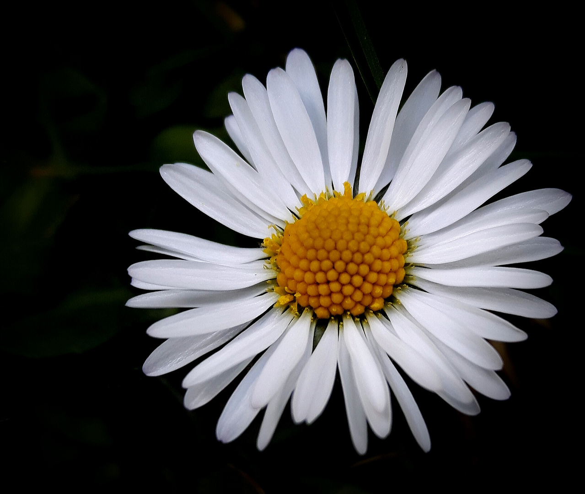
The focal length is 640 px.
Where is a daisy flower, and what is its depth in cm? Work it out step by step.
Position in the image: (348, 253)
Edges: (148, 330), (566, 193)
Span in pixels = sqrt((566 - 148)**2 + (330 - 193)**2) = 440 px
Real span ~ 2.3 cm
Distance = focal length * real span / span in pixels = 640 * 2.3 / 440 = 3.3 cm
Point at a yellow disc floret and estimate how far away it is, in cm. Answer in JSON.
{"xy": [338, 255], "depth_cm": 3.4}
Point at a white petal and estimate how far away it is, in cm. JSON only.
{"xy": [506, 213], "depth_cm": 3.3}
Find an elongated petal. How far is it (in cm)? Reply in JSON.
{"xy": [199, 274], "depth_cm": 3.4}
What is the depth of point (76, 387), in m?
0.041
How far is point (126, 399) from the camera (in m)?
0.042
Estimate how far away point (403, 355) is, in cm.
3.1
